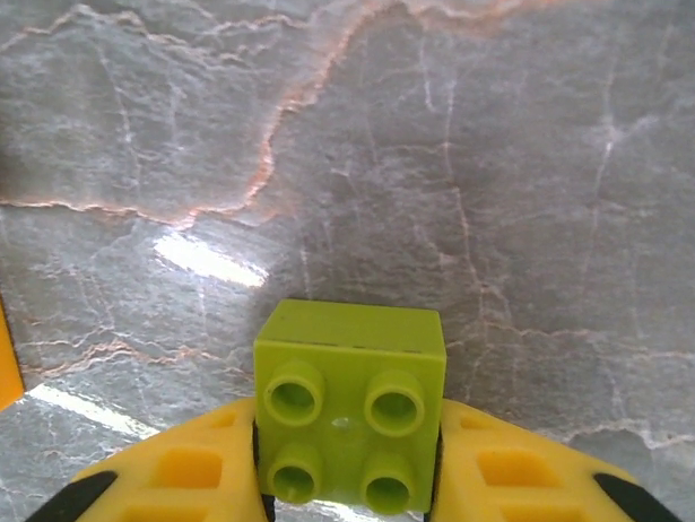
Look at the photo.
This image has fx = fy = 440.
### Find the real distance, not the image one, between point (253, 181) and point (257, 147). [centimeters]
0.6 cm.

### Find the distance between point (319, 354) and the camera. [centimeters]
7.3 cm.

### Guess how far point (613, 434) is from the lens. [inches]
3.5 in.

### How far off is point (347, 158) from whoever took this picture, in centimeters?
8.2 cm.

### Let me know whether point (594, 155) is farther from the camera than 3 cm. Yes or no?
Yes.

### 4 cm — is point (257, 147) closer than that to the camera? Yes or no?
No.

